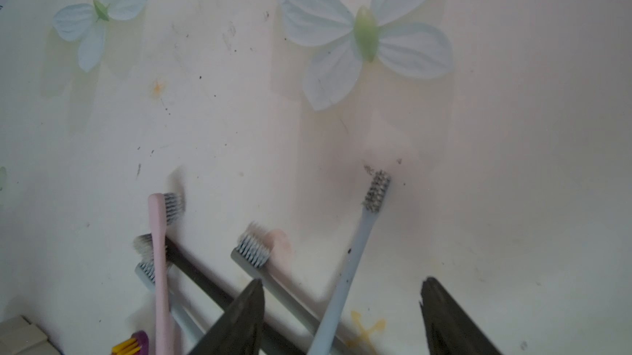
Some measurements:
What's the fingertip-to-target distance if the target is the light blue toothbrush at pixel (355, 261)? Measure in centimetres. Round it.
About 4 cm.
